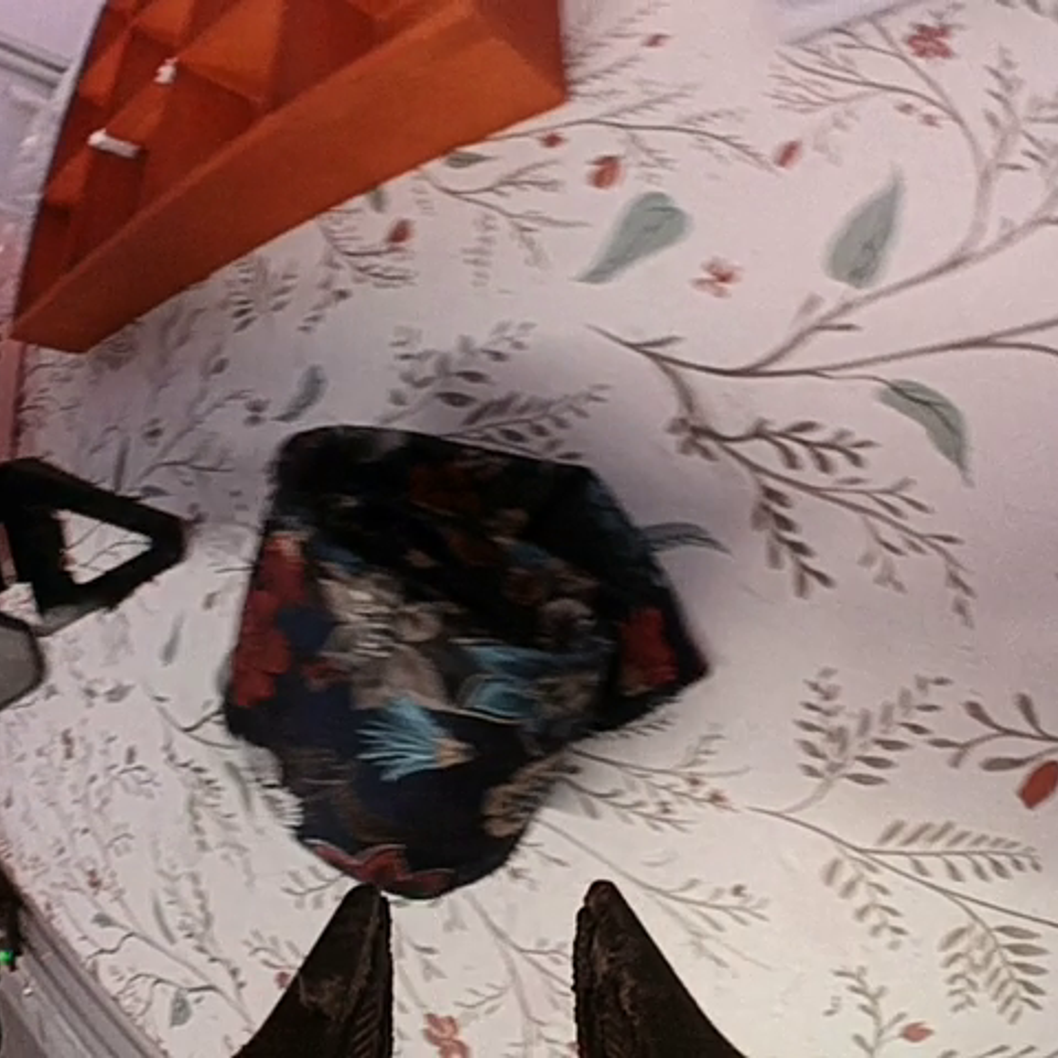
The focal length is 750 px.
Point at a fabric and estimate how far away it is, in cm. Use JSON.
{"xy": [459, 611], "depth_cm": 13.6}
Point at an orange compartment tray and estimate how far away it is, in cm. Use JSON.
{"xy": [219, 71], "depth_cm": 28.8}
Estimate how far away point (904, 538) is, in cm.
13.7
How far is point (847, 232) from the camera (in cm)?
14.9
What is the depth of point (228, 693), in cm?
16.4
